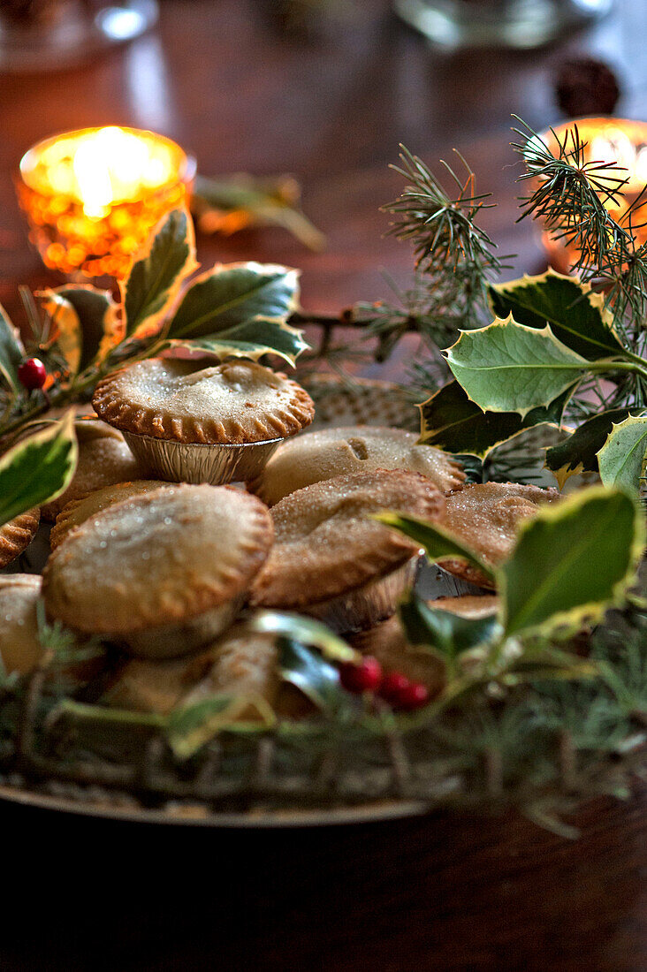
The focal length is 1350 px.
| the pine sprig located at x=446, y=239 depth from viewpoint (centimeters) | 46.1 |
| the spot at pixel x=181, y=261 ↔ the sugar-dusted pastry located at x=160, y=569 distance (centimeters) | 16.0 |
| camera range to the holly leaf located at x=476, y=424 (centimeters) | 43.0 |
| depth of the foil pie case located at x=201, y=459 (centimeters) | 43.1 |
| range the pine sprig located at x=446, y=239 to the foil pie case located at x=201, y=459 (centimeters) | 11.5 |
